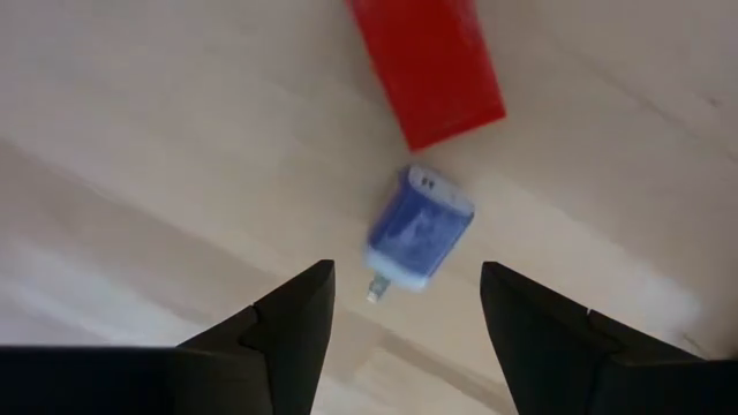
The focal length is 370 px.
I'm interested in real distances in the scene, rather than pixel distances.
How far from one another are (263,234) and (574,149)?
135mm

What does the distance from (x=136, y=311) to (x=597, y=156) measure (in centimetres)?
23.4

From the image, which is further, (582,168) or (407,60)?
(582,168)

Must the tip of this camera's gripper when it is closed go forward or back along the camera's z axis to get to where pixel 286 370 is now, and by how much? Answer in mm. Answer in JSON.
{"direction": "back", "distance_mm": 43}

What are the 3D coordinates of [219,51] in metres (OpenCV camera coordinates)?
(-0.057, -0.059, 0.137)

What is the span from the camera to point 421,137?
130 mm

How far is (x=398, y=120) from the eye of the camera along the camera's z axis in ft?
0.422

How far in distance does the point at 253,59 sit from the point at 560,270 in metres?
0.154

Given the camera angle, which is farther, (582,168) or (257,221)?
(257,221)

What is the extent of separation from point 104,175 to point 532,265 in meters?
0.195

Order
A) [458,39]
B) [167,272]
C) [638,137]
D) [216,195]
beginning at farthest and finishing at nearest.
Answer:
[167,272] > [216,195] > [638,137] > [458,39]

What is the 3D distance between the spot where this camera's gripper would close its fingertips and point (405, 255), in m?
0.026

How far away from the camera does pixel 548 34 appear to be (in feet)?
0.409

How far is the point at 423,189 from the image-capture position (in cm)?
13.3

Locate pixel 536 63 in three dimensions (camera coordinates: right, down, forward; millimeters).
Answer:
(57, -51, 129)

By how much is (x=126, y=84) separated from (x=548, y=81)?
6.31 inches

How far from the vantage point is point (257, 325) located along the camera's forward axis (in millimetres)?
66

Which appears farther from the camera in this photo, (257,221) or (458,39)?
(257,221)

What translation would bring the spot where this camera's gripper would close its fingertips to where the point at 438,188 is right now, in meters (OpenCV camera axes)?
(0.015, -0.028, 0.030)

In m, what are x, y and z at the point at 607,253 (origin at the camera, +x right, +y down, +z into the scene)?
(0.100, 0.018, 0.158)

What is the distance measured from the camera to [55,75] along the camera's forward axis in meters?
0.147

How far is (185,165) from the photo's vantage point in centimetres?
15.9

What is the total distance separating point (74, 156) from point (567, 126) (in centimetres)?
20.5

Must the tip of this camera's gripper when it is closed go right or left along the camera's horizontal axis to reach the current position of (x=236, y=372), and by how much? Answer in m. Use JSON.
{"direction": "left", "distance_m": 0.028}

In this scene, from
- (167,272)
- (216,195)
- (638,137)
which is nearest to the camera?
(638,137)

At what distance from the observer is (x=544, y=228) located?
0.513ft

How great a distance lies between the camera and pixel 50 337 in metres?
0.217
